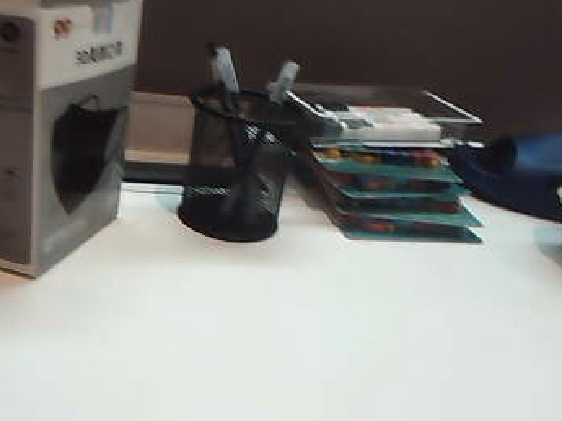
Query: is the pen cup at (237, 157) thinner than 13 cm across
(A) Yes (B) No
Result: (A) Yes
Query: how long the pen cup at (237, 157) in real life
(A) 37 cm (B) 21 cm (C) 12 cm (D) 7 cm
Result: (C) 12 cm
Query: From the camera, how far is the pen cup at (237, 157)?
(A) 30 cm (B) 55 cm
Result: (B) 55 cm
